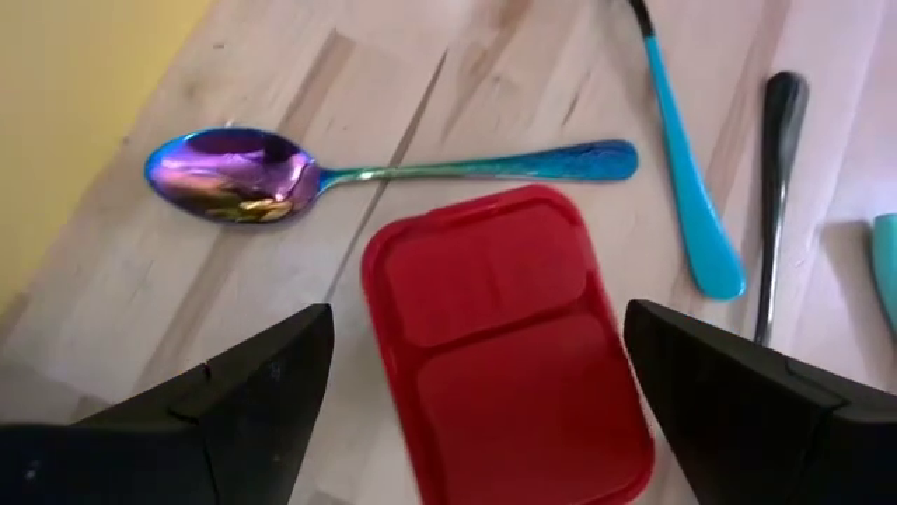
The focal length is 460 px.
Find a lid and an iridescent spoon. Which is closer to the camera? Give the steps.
Lid: pixel (506, 344), depth ≈ 8.9 cm
Iridescent spoon: pixel (230, 177), depth ≈ 15.0 cm
Compare the depths: 8.9 < 15.0
Closer to the camera: lid
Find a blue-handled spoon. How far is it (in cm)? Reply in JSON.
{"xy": [688, 167], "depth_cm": 18.5}
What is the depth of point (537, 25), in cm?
19.1
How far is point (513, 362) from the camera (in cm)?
8.9
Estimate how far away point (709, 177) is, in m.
0.189
